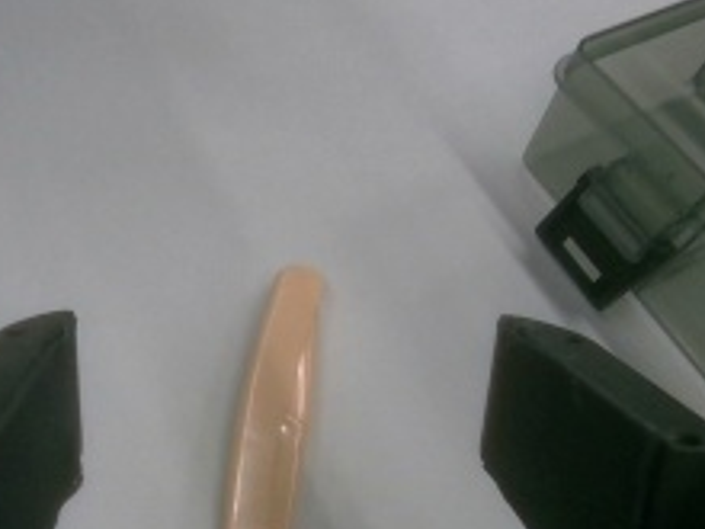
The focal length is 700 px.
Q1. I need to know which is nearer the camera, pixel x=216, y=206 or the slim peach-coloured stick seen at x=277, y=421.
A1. The slim peach-coloured stick seen at x=277, y=421 is closer.

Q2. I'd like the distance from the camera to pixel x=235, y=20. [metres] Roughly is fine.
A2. 0.23 m, roughly.

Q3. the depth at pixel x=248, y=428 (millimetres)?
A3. The camera is 158 mm from pixel x=248, y=428.

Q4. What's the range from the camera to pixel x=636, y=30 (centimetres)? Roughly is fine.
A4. I'd estimate 19 cm.

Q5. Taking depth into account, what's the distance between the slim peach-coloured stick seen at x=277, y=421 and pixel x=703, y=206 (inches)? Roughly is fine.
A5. About 4 in apart.

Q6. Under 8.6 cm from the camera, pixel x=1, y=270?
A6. nope

